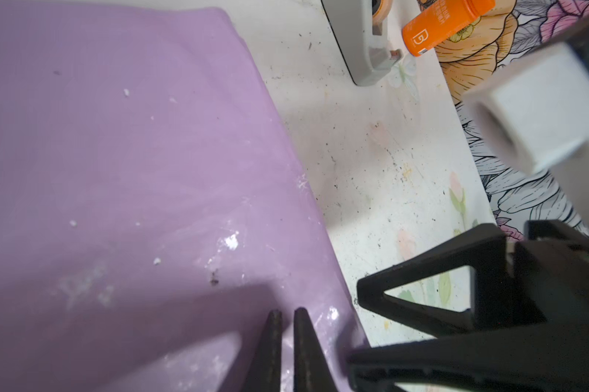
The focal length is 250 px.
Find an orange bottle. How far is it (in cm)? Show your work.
Pixel: (466, 2)
Edges: (437, 0), (460, 29)
Size in pixels = √((460 - 437)² + (29 - 0)²) = 37 px
Physical size ≈ 5.1 cm
Depth = focal length × physical size / size in pixels = 250 × 5.1 / 37 = 34.5 cm
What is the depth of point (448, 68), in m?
0.538
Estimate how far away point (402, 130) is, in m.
0.344
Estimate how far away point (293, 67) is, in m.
0.243
